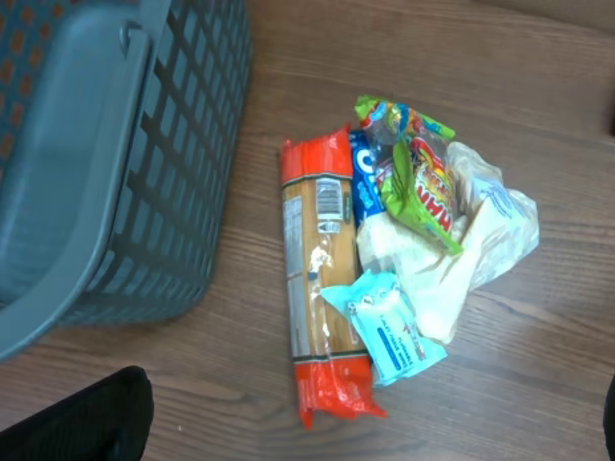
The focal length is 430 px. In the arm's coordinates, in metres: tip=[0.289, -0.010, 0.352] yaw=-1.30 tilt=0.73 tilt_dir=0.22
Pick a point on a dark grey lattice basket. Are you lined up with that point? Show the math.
Dark grey lattice basket: pixel (142, 55)
Going straight down, the gripper lands at: (355, 368)
Gap right in the image ≈ -0.120 m
Gap up in the image ≈ 0.163 m
Image right, in the arm's axes = (cos(yaw), sin(yaw)) = (cos(-1.30), sin(-1.30)) = (0.267, -0.964)
Image up, in the arm's axes = (-sin(yaw), cos(yaw)) = (0.964, 0.267)
Move = gap right · image right + gap up · image up = -0.120 · (0.267, -0.964) + 0.163 · (0.964, 0.267) = (0.125, 0.159) m
New position = tip + move = (0.289, -0.010) + (0.125, 0.159) = (0.414, 0.149) m
Length of the move = √(0.125² + 0.159²) = 0.202 m
Lined up (within 0.02 m)? 0.202 ≥ 0.02, so no
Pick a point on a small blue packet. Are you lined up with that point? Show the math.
Small blue packet: pixel (369, 300)
Going straight down, the gripper lands at: (355, 368)
Gap right in the image ≈ 0.011 m
Gap up in the image ≈ 0.060 m
Image right, in the arm's axes = (cos(yaw), sin(yaw)) = (cos(-1.30), sin(-1.30)) = (0.267, -0.964)
Image up, in the arm's axes = (-sin(yaw), cos(yaw)) = (0.964, 0.267)
Move = gap right · image right + gap up · image up = 0.011 · (0.267, -0.964) + 0.060 · (0.964, 0.267) = (0.061, 0.005) m
New position = tip + move = (0.289, -0.010) + (0.061, 0.005) = (0.350, -0.005) m
Length of the move = √(0.061² + 0.005²) = 0.061 m
Lined up (within 0.02 m)? 0.061 ≥ 0.02, so no
